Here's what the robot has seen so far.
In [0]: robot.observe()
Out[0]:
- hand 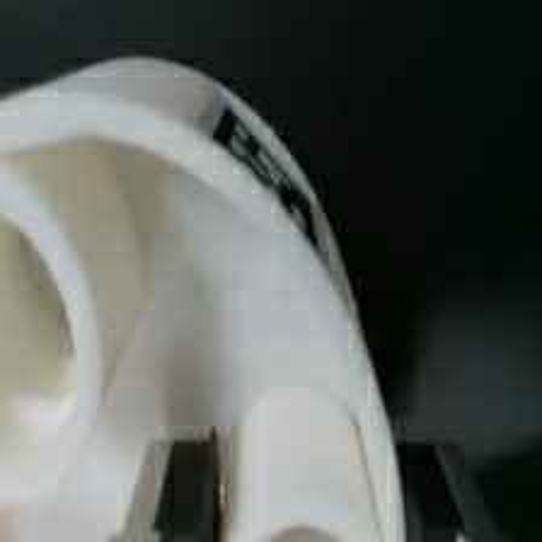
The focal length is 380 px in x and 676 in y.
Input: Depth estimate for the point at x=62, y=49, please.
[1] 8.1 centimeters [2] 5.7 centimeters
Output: 1
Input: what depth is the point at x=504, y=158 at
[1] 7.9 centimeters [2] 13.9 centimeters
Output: 1
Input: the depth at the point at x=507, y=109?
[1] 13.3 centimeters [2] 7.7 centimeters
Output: 2
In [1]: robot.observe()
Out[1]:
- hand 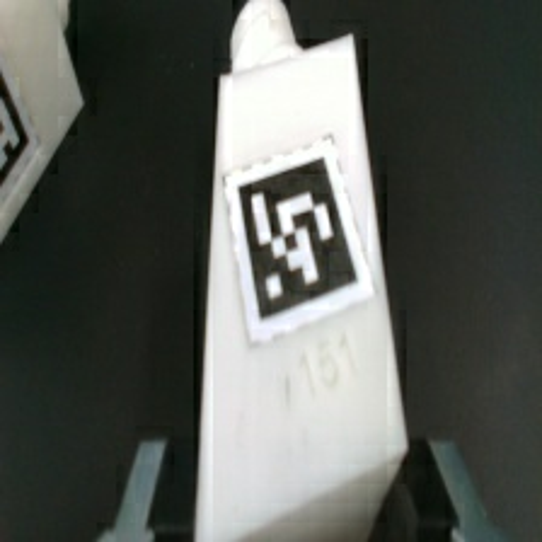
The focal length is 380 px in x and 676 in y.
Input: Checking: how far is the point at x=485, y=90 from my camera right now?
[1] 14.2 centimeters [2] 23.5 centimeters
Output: 1
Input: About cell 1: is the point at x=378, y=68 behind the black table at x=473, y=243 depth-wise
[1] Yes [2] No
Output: 1
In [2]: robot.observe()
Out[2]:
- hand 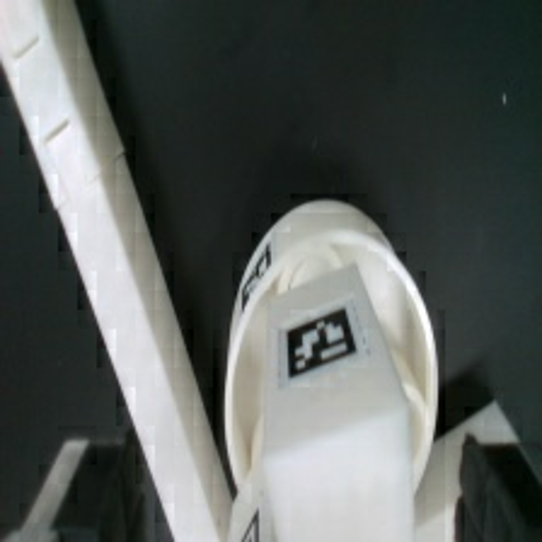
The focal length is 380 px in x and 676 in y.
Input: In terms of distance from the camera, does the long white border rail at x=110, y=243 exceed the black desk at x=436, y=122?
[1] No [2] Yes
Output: 1
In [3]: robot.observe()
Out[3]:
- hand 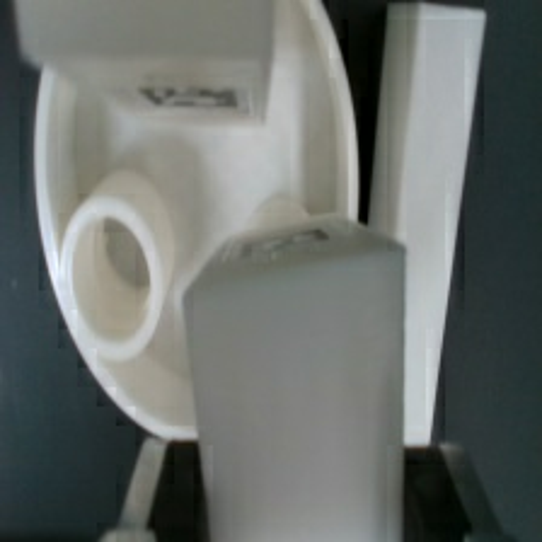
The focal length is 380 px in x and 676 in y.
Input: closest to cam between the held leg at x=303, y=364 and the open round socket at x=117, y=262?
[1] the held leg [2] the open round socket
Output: 1
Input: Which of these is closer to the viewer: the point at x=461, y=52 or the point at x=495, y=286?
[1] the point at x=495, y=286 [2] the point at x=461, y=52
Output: 2
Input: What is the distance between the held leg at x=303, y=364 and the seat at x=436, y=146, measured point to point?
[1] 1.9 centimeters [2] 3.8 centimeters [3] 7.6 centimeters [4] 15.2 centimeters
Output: 3
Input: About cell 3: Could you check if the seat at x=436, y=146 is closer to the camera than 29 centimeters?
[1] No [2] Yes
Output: 2
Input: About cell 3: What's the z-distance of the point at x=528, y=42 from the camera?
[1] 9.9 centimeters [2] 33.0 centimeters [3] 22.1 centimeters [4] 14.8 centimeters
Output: 4
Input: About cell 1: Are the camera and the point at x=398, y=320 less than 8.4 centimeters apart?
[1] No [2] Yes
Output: 1
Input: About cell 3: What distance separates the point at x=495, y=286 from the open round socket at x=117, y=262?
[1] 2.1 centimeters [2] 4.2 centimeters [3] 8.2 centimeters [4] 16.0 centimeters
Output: 4
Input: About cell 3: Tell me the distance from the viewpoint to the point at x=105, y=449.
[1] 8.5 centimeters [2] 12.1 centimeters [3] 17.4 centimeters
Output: 3
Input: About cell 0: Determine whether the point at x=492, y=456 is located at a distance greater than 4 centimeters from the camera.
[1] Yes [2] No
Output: 1
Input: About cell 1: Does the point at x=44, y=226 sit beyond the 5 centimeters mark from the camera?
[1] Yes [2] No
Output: 1
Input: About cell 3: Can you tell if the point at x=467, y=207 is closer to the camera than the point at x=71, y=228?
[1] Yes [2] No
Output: 2
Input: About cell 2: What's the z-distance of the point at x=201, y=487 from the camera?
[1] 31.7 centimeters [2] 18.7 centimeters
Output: 2
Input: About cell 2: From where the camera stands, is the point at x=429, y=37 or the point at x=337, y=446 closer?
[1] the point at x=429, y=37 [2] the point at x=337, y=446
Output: 2
